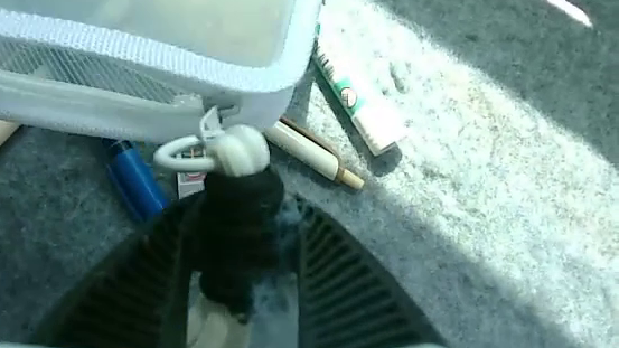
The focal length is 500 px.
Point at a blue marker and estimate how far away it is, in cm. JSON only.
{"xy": [130, 174], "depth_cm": 22.5}
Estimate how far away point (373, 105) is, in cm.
24.8
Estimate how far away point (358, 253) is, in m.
0.103
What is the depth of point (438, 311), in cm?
22.8
